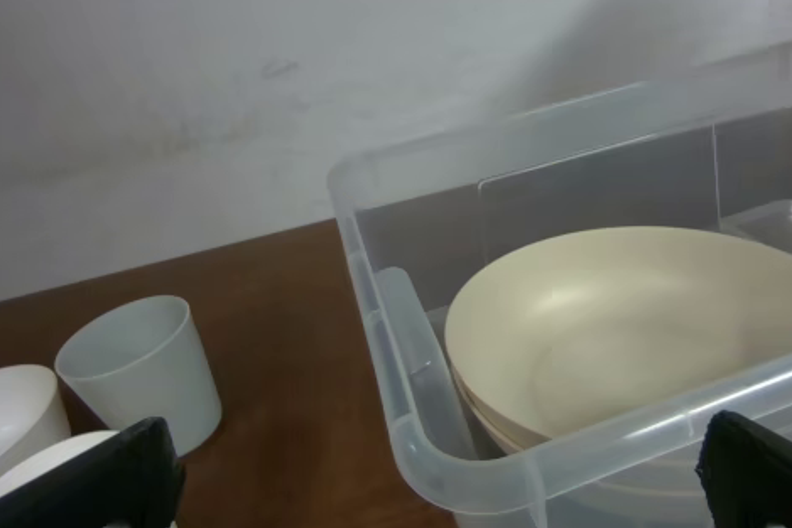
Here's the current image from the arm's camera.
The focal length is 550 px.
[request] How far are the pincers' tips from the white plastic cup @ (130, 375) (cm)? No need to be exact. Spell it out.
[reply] Twenty-six centimetres.
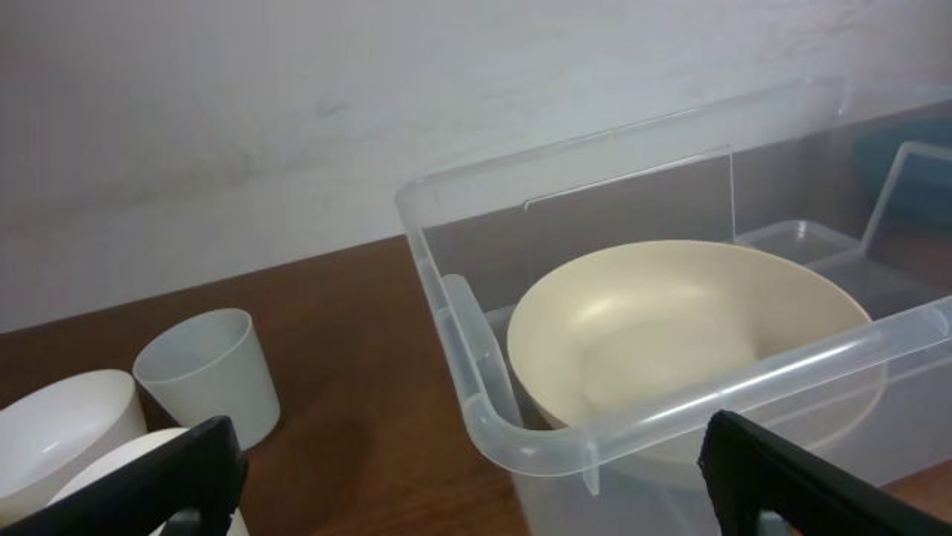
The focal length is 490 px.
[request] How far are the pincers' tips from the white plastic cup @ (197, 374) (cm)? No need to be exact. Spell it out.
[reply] Twenty-six centimetres.
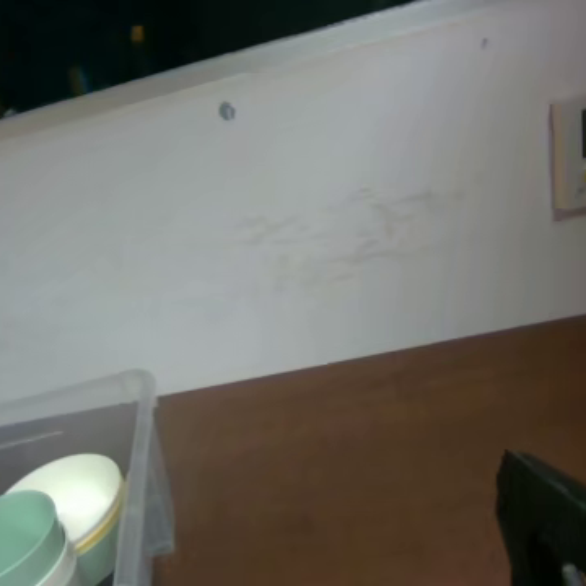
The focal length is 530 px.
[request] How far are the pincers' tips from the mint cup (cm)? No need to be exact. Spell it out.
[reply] Twenty-six centimetres.
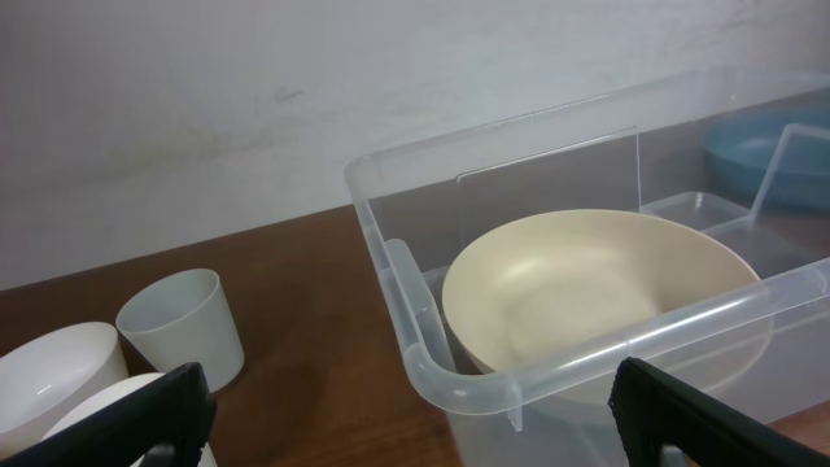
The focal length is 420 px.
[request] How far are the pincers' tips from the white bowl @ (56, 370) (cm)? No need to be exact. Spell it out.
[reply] Forty-three centimetres.
